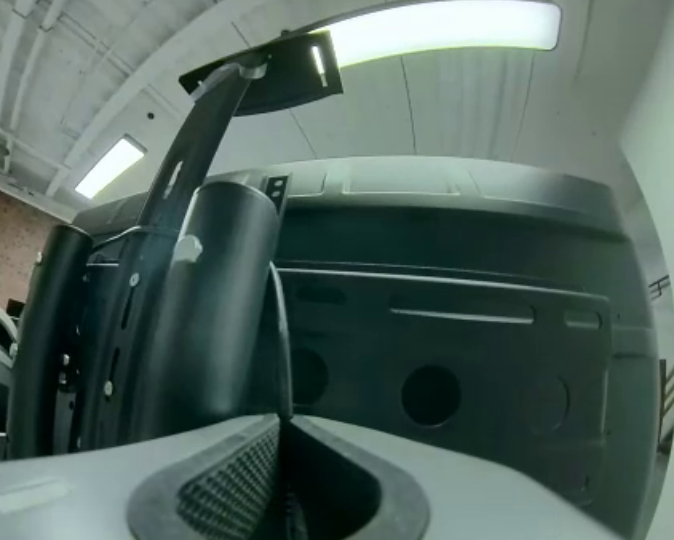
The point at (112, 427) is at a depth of 103 millimetres.
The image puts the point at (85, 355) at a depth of 135 millimetres.
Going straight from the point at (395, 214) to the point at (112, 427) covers 315 millimetres.
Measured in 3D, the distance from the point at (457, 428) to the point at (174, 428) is 130 millimetres.
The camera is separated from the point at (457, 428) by 99 millimetres.
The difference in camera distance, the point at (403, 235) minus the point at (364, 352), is 123 millimetres.
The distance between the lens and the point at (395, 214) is 253 millimetres.
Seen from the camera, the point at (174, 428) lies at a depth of 72 millimetres.
